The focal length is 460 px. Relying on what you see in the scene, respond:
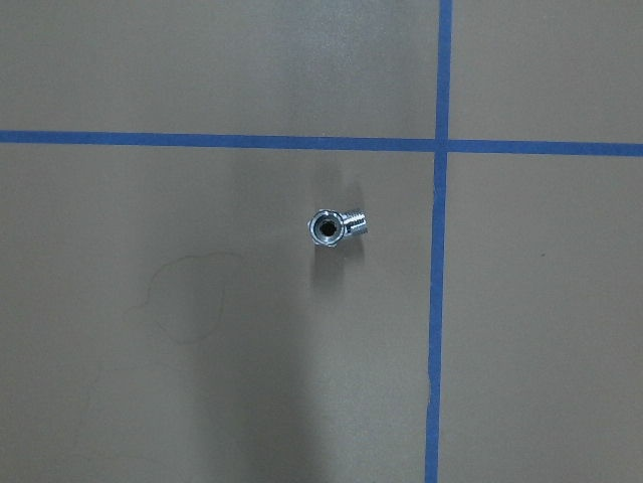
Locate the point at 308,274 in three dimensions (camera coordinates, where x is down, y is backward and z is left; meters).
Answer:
(0.027, -0.369, 0.010)

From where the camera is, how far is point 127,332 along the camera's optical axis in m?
0.374

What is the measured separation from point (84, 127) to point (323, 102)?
194 mm

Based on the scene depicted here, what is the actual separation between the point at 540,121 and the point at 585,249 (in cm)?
10.6

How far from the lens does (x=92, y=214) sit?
37.5 cm

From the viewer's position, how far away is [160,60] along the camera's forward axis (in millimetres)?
373

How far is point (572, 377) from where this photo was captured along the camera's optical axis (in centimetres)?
36.3

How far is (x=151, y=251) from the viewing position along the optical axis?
14.69 inches

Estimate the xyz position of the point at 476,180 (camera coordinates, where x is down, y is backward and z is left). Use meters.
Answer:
(-0.047, -0.365, -0.122)

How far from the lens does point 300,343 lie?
369 millimetres

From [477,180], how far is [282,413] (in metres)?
0.241

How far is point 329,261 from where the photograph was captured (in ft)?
1.210

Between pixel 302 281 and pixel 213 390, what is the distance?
0.373 feet

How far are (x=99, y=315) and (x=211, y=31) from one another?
0.805 ft

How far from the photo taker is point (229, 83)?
14.61 inches

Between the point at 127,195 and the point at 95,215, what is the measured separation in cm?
3.0

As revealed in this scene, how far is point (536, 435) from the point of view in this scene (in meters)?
0.364

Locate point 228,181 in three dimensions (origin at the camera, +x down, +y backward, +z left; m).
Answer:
(-0.046, -0.371, 0.075)
